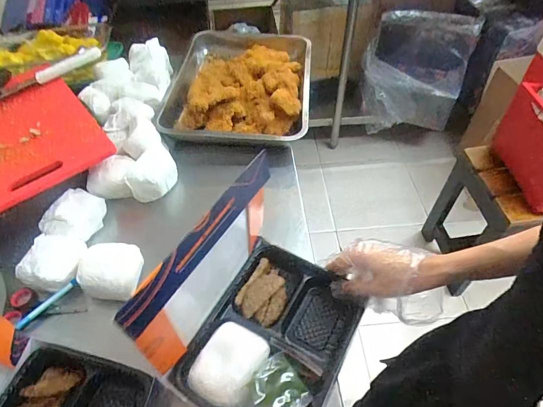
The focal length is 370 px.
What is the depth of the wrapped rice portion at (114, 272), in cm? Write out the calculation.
Edge pixels: (76, 271), (141, 271)
Actual size ~ 9.1 cm
Size in pixels = 141 - 76 = 65 px
Depth = focal length * actual size / size in pixels = 370 * 9.1 / 65 = 51.8 cm
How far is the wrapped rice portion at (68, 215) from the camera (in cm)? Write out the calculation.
Edge pixels: (42, 216), (105, 216)
Actual size ~ 9.8 cm
Size in pixels = 105 - 42 = 63 px
Depth = focal length * actual size / size in pixels = 370 * 9.8 / 63 = 57.6 cm
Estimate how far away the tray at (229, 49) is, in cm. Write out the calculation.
Edge pixels: (157, 115), (309, 115)
Actual size ~ 32.8 cm
Size in pixels = 309 - 157 = 152 px
Depth = focal length * actual size / size in pixels = 370 * 32.8 / 152 = 79.8 cm
